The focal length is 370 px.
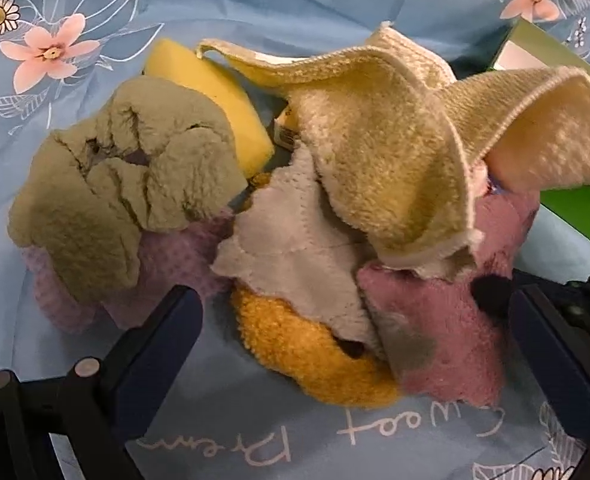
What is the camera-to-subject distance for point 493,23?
0.996 ft

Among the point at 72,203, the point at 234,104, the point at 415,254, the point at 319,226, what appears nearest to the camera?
the point at 72,203

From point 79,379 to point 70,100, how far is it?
0.212 meters

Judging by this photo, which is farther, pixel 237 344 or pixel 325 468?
pixel 237 344

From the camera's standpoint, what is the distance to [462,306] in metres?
0.145

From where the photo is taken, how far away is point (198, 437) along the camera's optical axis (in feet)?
0.451

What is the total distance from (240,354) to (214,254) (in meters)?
0.047

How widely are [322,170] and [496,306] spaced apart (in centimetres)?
10.0

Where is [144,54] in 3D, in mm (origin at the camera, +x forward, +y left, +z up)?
(242, 123, 136)

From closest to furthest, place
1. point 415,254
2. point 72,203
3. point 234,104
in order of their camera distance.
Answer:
point 72,203 → point 415,254 → point 234,104

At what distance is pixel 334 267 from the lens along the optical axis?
0.146 m

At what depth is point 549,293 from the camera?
0.449ft

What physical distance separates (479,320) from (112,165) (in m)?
0.163

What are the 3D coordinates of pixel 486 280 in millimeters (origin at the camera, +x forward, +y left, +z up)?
(148, -84, -20)

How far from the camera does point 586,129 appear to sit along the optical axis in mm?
109

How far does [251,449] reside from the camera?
139mm

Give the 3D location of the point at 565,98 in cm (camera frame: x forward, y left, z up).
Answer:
(11.4, -11.2, 5.6)

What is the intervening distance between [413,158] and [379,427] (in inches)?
4.70

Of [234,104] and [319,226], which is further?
[234,104]

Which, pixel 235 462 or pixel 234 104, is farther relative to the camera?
pixel 234 104

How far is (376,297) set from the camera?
0.139 meters

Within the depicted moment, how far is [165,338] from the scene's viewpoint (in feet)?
0.303

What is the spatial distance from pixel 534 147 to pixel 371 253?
3.45 inches
